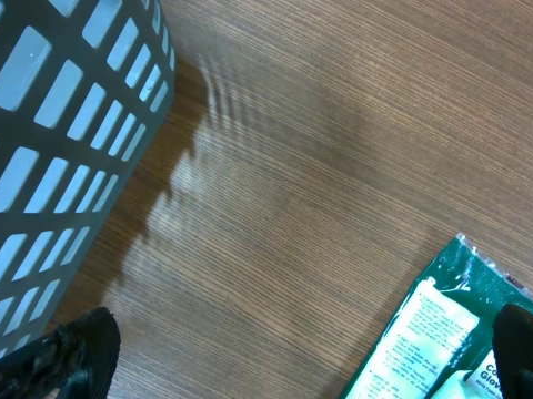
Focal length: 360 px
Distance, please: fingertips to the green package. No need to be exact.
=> Around 8 inches.
